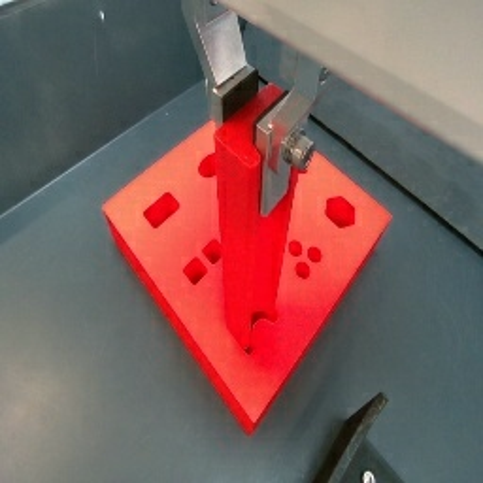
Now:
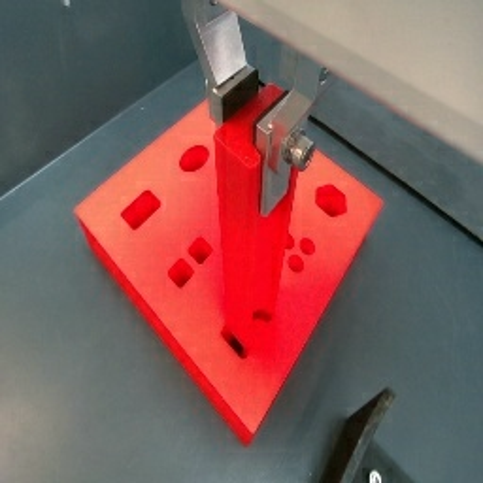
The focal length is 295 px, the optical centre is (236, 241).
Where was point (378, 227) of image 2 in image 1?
[388, 240]
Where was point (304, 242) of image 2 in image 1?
[312, 250]
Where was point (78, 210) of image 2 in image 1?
[105, 207]
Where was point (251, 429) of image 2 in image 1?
[253, 418]
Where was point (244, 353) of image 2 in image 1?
[248, 350]
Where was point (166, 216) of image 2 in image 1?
[184, 217]
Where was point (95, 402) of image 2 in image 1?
[114, 382]
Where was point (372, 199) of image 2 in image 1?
[381, 213]
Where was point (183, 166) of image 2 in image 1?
[202, 172]
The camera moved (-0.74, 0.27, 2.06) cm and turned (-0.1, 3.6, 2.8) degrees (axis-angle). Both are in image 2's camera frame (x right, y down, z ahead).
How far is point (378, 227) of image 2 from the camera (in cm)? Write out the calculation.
Match in image 1: (388, 240)
Lens distortion: small
With the camera's turn undone = (388, 240) rotated by (0.1, -3.6, -2.8) degrees = (365, 233)
Shift in x = 365 - 378 = -13 px
Pixels from centre = 365 - 236 = 129 px
Depth = (focal length * move right - pixels from centre * move ahead) / shift = (295 * (-0.74) - 129 * 2.06) / (-13) = (-218.3 - 265.74) / (-13) = -484.04 / (-13) = 37.2 cm
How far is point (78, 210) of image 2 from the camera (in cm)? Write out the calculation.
Match in image 1: (105, 207)
Lens distortion: small, but non-square pixels can throw off triangulation
Depth ~ 28.4 cm
